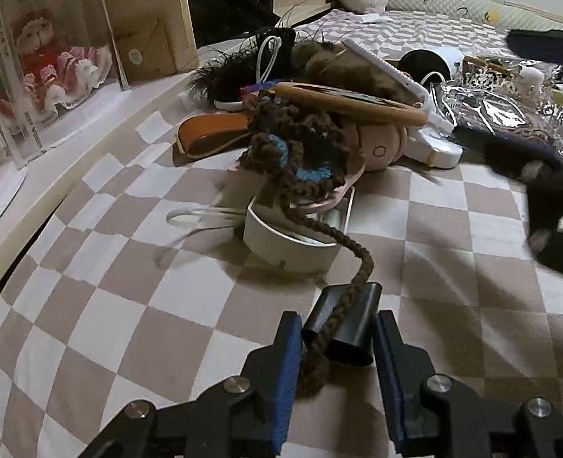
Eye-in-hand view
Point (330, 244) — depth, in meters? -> 0.147 meters
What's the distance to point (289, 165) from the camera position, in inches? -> 5.9 inches
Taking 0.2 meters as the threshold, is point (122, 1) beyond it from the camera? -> yes
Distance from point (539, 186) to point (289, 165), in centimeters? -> 10.4 centimeters
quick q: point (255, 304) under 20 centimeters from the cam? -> yes
